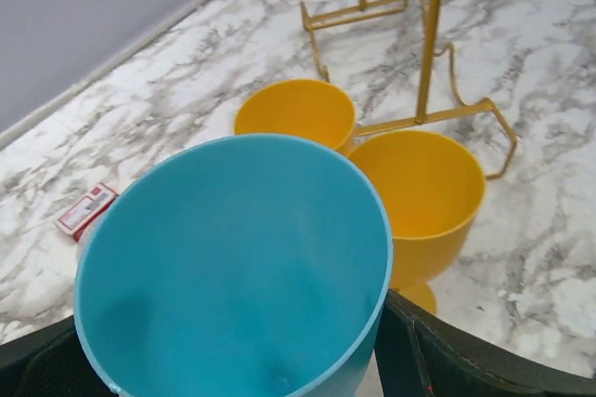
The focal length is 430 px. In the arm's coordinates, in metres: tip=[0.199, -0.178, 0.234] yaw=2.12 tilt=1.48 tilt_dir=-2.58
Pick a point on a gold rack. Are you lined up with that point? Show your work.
Gold rack: pixel (429, 28)
Going straight down, the gripper lands at: (276, 351)
Gap right in the image ≈ 0.128 m
Gap up in the image ≈ 0.274 m
Image right, in the arm's axes = (cos(yaw), sin(yaw)) = (cos(2.12), sin(2.12)) = (-0.522, 0.853)
Image up, in the arm's axes = (-sin(yaw), cos(yaw)) = (-0.853, -0.522)
Move = gap right × image right + gap up × image up = 0.128 × (-0.522, 0.853) + 0.274 × (-0.853, -0.522) = (-0.301, -0.034) m
Goal = tip + move = (0.199, -0.178) + (-0.301, -0.034) = (-0.102, -0.212) m
Distance to move = √((-0.301)² + (-0.034)²) = 0.303 m
Lined up (within 0.02 m)? 0.303 ≥ 0.02, so no
